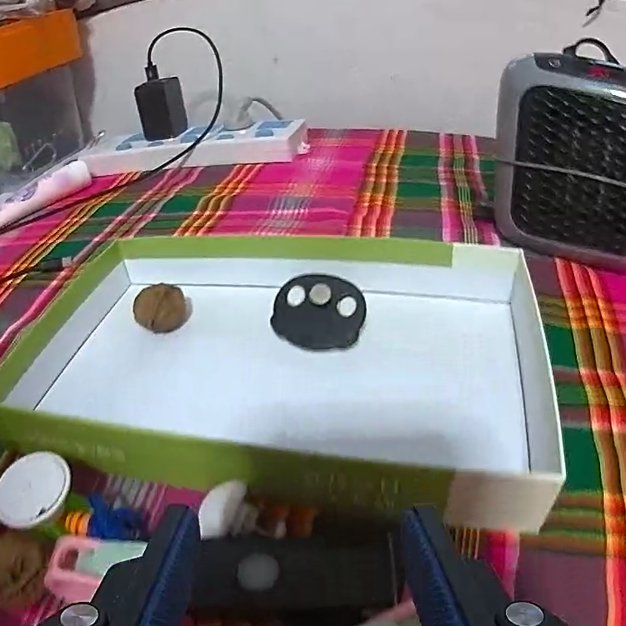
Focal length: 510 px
For a grab at the centre of this view, which way would the grab be too far relative to the grey heater, right or left?
left
In the OpenGL convention, where the camera looks down the negative z axis, which object has a z value nearer to zero, the black disc or the white round lid?
the white round lid
Someone sharing the camera's viewpoint is told to glance toward the walnut. With 12 o'clock straight ahead, should they glance nearer 3 o'clock or 9 o'clock?
9 o'clock
Tapping the black block near <300, 573> on its right side as the camera sees it: will that move the black block near <300, 573> away from the walnut?
no
Printing this photo line by line beginning at the top, would the grey heater start printing earlier than the black block near <300, 573>?
yes
Counting pixel columns from the left edge, does the white round lid come after the middle column?
no
